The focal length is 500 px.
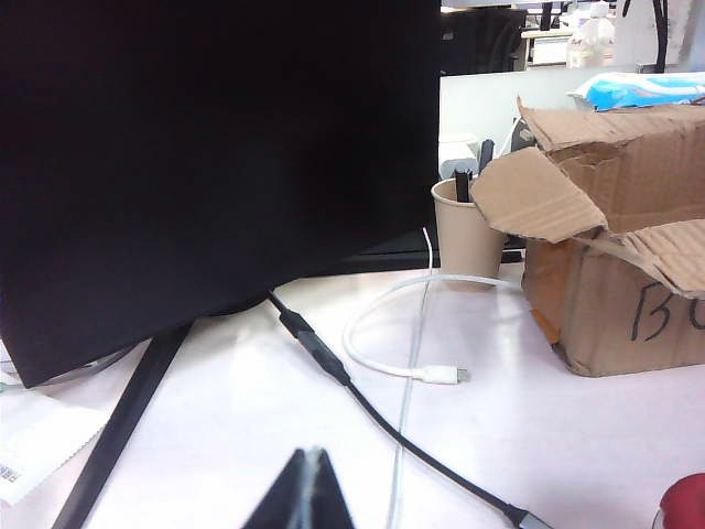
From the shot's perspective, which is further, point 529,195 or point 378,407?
point 378,407

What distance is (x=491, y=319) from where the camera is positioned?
43.4 cm

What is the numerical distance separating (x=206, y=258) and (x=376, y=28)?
0.21 metres

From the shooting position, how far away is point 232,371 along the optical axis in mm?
392

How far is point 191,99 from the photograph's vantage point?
0.31 metres

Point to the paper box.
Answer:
[617, 231]

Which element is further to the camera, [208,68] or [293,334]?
[293,334]

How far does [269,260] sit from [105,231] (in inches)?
4.71

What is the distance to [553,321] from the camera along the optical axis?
14.86 inches

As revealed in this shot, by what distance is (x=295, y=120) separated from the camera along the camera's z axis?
1.174 ft

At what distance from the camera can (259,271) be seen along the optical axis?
15.40 inches

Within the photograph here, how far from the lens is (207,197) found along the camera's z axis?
34.1cm

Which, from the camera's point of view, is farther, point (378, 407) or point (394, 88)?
point (394, 88)

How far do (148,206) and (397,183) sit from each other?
20.9 cm

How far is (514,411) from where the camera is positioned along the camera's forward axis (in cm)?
33.5

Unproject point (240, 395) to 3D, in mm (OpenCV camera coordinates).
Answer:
(-89, 95, 367)

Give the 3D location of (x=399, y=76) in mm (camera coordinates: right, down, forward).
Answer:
(30, -150, 397)

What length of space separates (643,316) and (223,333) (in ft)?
1.08

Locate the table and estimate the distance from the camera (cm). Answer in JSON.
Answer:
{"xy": [221, 386], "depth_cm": 37.8}
